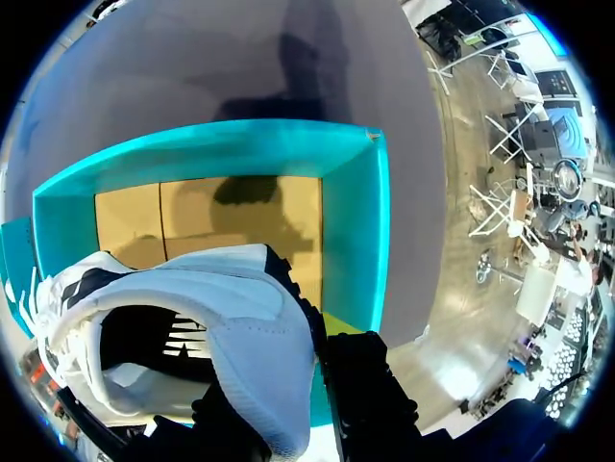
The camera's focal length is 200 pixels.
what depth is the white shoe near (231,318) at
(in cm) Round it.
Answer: 7
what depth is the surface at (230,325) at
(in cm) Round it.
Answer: 6
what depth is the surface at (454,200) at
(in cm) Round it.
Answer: 124
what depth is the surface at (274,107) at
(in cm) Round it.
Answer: 23
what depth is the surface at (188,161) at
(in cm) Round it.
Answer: 14
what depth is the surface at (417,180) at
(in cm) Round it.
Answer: 28
